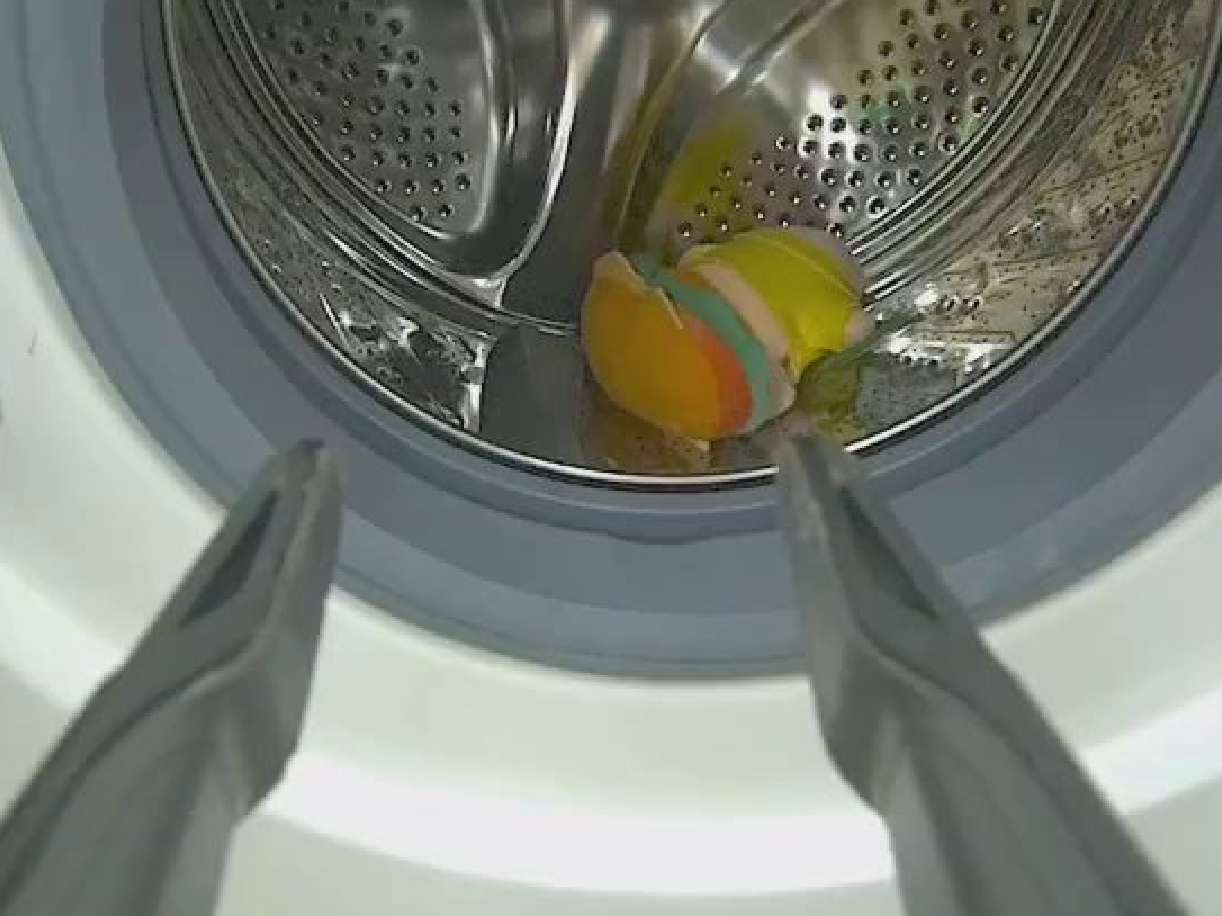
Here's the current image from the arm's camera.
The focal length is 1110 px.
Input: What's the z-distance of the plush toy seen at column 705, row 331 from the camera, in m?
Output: approximately 0.590 metres
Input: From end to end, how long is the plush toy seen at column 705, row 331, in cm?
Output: approximately 15.9 centimetres
